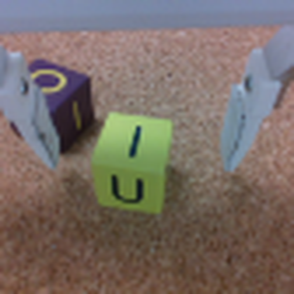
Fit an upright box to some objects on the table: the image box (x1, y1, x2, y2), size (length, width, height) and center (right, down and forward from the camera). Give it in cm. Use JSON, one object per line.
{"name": "yellow-green cube", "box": [91, 112, 172, 214], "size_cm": [3.5, 3.4, 3.5], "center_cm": [-0.6, 0.9, 18.6]}

